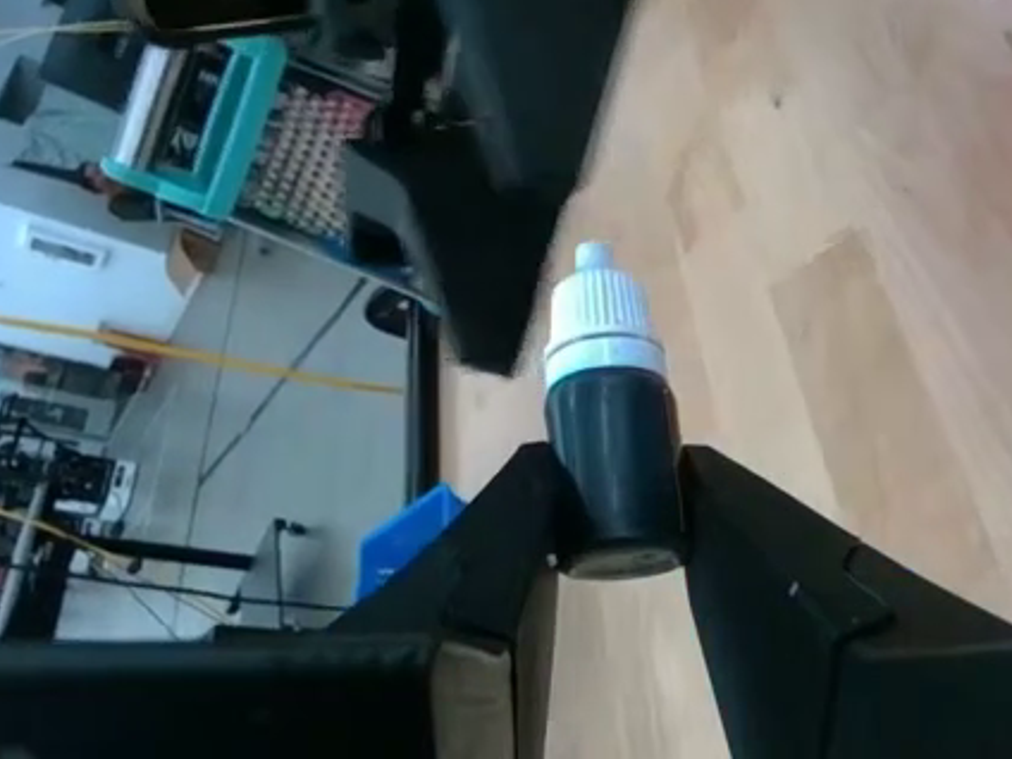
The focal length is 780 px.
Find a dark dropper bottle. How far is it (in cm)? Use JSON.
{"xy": [607, 416], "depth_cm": 10.0}
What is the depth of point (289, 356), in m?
3.999
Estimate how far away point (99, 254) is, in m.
5.358
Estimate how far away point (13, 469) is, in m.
2.738
